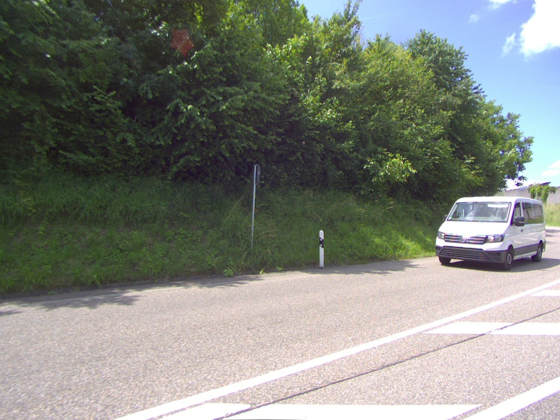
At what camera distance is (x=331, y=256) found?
37.8ft

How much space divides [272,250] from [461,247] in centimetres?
630

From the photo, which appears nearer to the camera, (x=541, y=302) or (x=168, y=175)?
(x=541, y=302)

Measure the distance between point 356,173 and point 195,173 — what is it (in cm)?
776

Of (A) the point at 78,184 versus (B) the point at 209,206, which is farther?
(B) the point at 209,206

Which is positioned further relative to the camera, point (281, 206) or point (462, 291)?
point (281, 206)

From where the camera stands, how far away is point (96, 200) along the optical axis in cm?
834

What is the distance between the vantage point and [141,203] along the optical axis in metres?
9.05

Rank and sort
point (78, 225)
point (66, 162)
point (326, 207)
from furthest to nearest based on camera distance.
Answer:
1. point (326, 207)
2. point (66, 162)
3. point (78, 225)

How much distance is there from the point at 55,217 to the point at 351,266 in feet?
26.3

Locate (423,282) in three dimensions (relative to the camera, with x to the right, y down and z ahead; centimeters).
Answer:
(330, 161, 808)

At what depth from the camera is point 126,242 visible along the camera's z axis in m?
8.12

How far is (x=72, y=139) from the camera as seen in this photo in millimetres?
9022

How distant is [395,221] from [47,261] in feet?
45.7

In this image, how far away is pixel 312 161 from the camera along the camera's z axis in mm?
14055

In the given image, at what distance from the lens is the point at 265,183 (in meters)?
12.8

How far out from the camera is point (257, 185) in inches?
467

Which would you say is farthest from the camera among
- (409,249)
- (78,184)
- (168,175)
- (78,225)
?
(409,249)

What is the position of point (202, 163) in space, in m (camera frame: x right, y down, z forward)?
(-2.64, -1.51, 11.59)

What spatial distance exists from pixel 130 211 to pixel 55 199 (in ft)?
5.56

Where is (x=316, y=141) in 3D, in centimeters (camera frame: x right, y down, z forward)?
(165, -302, 1593)

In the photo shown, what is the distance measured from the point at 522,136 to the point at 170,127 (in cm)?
4462

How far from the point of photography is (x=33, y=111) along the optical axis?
28.2 feet
